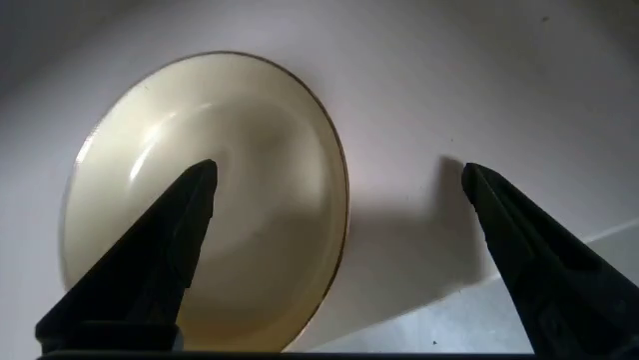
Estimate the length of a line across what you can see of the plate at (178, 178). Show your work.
True size ≈ 14.4 cm
Opposite edges: (93, 133), (337, 263)
Apparent size = √((337 − 93)² + (263 − 133)²) = 276 px
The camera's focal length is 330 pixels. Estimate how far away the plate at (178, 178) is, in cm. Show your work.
Depth = focal length × true size ÷ apparent size = 330 × 14.4 ÷ 276 = 17.2 cm
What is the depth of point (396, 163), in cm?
15.5
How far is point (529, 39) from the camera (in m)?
0.146
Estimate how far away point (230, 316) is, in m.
0.158
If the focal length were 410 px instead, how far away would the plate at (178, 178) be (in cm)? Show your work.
Depth = focal length × true size ÷ apparent size = 410 × 14.4 ÷ 276 = 21.4 cm
